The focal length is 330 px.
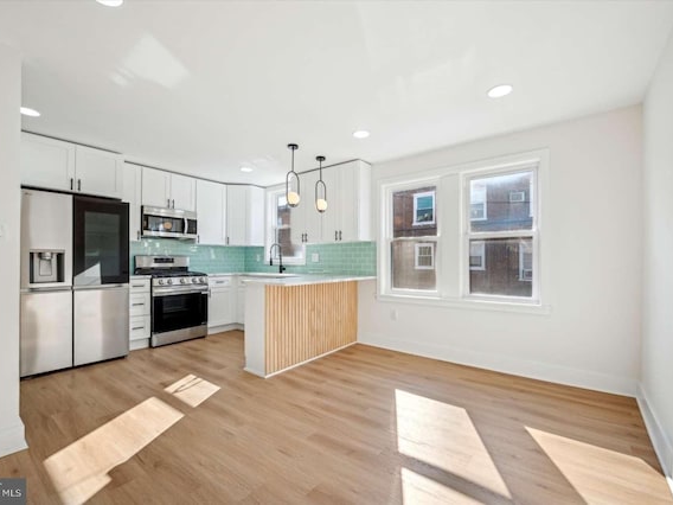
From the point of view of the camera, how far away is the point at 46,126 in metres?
3.13

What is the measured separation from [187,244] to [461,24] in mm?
4787

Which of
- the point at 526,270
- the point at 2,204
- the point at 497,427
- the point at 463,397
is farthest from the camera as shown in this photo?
the point at 526,270

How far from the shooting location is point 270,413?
254 centimetres

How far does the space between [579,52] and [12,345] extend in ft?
13.3

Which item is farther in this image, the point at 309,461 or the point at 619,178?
the point at 619,178

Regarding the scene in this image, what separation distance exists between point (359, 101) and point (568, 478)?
2899mm

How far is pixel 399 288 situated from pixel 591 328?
205 cm

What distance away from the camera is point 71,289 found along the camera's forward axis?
336cm

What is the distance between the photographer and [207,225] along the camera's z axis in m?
5.27

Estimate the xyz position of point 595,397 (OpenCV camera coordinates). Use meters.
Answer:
(2.23, 1.26, 2.93)

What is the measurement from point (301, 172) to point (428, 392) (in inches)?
135

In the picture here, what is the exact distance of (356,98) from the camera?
2.73 m

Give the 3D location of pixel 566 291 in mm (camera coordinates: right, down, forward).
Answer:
(2207, 370, 3237)

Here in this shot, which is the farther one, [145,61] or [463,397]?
[463,397]

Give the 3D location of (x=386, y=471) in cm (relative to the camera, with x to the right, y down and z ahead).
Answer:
(28, 125, 189)

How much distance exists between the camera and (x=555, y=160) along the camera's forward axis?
3.29 m

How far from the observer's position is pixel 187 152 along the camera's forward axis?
400 centimetres

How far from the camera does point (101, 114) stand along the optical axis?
9.51 feet

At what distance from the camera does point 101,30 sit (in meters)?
1.86

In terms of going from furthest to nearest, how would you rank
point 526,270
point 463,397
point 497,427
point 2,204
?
point 526,270 → point 463,397 → point 497,427 → point 2,204

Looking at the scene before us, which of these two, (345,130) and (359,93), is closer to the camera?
(359,93)

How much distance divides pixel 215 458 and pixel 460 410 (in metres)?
1.86
